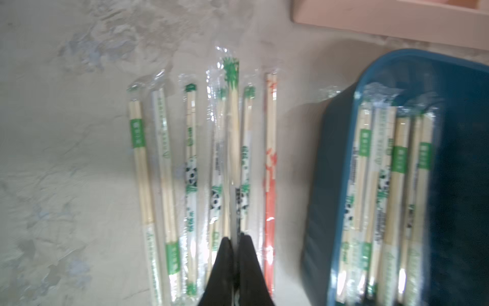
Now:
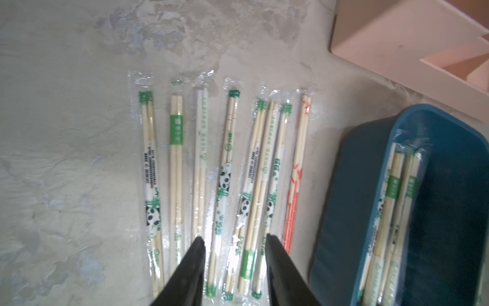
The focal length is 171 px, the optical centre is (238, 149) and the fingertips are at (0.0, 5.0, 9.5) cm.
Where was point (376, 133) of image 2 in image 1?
[345, 99]
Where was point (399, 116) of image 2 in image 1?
[365, 73]
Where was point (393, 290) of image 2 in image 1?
[416, 284]
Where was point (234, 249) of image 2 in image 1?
[210, 245]
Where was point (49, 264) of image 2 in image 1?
[44, 267]
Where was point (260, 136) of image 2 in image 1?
[223, 126]
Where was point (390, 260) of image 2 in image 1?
[407, 247]
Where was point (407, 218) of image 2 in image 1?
[425, 194]
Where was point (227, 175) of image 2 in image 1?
[193, 170]
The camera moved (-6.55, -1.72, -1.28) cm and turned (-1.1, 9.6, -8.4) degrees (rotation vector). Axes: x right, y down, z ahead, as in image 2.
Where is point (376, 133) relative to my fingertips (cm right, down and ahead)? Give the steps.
In image 1: (345, 99)
Lens distortion: small
With the camera's turn undone = (345, 99) rotated by (1.1, -9.6, 8.4) degrees = (315, 113)
Disparity in x = 315 - 376 = -61 px
Pixels from centre = 315 - 238 = 77 px
Depth = (focal length · move right - pixels from centre · move ahead) / disparity = (171 · (-6.55) - 77 · (-1.28)) / (-61) = (-1120.05 - (-98.56)) / (-61) = -1021.49 / (-61) = 16.7 cm
Right of the camera ≈ 13.6 cm
Down from the camera ≈ -1.4 cm
From the fingertips = (right, down, depth) - fingertips = (13.6, -1.4, 16.7) - (0.0, 5.0, 9.5) = (13.6, -6.4, 7.2) cm
Would closing now pinch that exact spot? no
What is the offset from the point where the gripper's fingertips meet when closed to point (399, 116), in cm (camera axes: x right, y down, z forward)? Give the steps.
In image 1: (365, 73)
Lens distortion: small
With the camera's turn undone = (365, 73) rotated by (1.1, -9.6, 8.4) degrees = (335, 93)
Disparity in x = 335 - 399 = -64 px
Pixels from centre = 335 - 238 = 97 px
Depth = (focal length · move right - pixels from centre · move ahead) / disparity = (171 · (-6.55) - 97 · (-1.28)) / (-64) = (-1120.05 - (-124.16)) / (-64) = -995.89 / (-64) = 15.6 cm
Right of the camera ≈ 14.8 cm
Down from the camera ≈ -2.8 cm
From the fingertips = (right, down, depth) - fingertips = (14.8, -2.8, 15.6) - (0.0, 5.0, 9.5) = (14.8, -7.8, 6.1) cm
Would closing now pinch that exact spot? no
